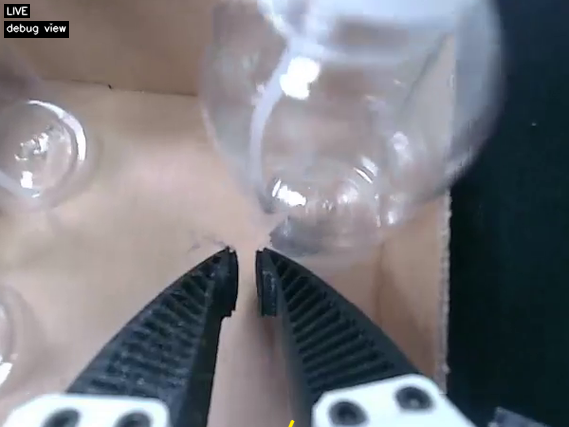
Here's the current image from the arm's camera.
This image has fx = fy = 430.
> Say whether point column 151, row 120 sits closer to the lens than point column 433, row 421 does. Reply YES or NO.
NO
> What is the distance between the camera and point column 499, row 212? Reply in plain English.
Depth: 13.9 centimetres.
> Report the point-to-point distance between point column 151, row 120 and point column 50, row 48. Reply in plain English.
Just about 3.9 centimetres.
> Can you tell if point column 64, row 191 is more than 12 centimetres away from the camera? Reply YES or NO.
YES
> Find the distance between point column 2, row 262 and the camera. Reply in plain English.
I'd estimate 14.5 centimetres.
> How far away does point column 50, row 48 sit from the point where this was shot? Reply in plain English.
Its depth is about 14.3 centimetres.
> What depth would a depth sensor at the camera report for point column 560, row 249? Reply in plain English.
Point column 560, row 249 sits about 13.5 centimetres away.
